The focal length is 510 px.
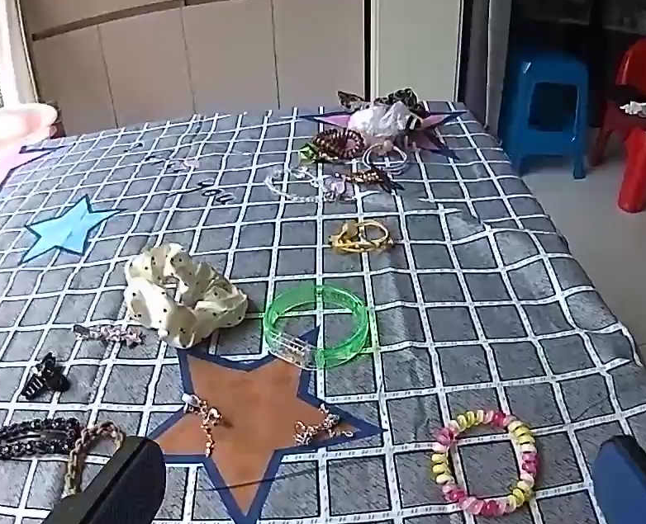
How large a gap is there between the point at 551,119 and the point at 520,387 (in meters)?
1.627

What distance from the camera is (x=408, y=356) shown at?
1.138 feet

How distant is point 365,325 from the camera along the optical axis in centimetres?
37.4

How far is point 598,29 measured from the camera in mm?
1674

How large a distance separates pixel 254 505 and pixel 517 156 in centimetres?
168.5

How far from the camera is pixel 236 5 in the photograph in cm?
145.8

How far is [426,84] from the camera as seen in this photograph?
153.5 cm

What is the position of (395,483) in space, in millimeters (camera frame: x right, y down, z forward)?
(40, 127, 269)

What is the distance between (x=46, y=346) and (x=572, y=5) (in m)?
2.039

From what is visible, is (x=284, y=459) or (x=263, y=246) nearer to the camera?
(x=284, y=459)

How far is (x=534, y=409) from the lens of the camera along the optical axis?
301mm

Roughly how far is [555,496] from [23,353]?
412 millimetres

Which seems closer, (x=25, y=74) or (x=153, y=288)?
(x=153, y=288)

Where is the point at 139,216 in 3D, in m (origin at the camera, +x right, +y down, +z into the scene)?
(-0.201, -0.051, 0.529)

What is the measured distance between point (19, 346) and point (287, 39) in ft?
4.642

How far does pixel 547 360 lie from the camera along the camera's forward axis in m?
0.333

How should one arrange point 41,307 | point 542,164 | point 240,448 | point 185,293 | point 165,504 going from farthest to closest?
1. point 542,164
2. point 41,307
3. point 185,293
4. point 240,448
5. point 165,504

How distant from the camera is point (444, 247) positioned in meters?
0.455

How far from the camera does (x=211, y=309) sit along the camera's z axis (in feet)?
1.223

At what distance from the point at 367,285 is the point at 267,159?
27.1 centimetres

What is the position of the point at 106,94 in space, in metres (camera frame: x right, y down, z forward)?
(-0.763, -0.588, 1.596)

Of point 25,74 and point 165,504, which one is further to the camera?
point 25,74

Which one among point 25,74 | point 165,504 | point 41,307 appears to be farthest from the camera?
point 25,74
